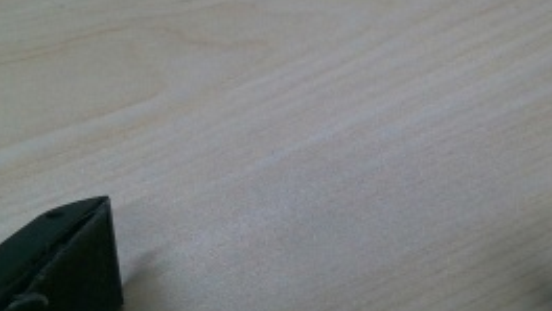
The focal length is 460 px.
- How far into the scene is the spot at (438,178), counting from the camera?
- Depth: 0.117m.
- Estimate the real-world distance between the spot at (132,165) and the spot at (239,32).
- About 0.054m apart.
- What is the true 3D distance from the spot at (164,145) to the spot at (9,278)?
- They're about 0.066m apart.
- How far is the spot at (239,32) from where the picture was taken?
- Approximately 0.146m.
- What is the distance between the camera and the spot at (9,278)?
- Close to 0.064m.
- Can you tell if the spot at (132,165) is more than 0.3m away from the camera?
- No
